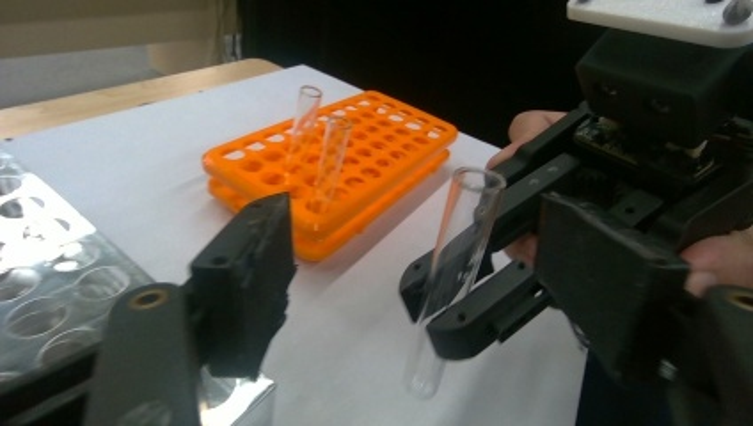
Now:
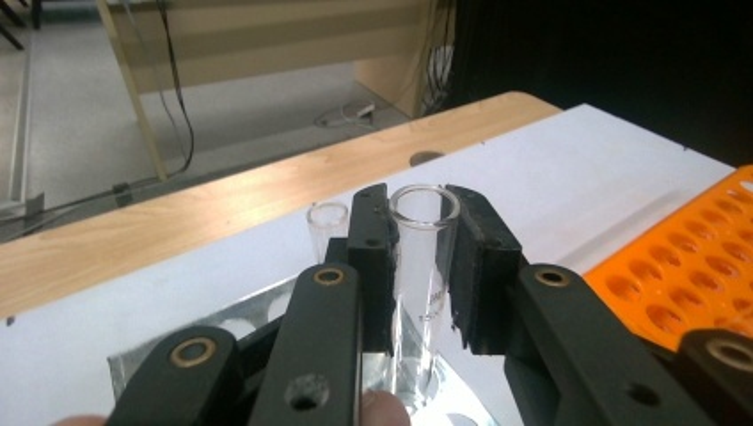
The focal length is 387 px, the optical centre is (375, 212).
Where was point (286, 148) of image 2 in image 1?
hidden
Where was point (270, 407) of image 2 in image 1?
on the gripper
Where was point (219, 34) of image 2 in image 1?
out of view
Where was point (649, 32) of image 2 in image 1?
[389, 19]
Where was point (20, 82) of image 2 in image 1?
out of view
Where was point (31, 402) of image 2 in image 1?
out of view
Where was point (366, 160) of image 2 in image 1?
[87, 110]
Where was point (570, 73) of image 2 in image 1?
[343, 54]
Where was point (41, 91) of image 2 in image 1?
out of view
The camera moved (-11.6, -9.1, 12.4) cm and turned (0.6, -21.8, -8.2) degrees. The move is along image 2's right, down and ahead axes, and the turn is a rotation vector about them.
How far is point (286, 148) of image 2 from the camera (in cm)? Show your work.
Same point in image 1: hidden, so can't triangulate
Depth ~ 164.5 cm
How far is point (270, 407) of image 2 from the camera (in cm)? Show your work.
Same point in image 1: it moves with the camera, so can't triangulate
Depth ~ 4.8 cm
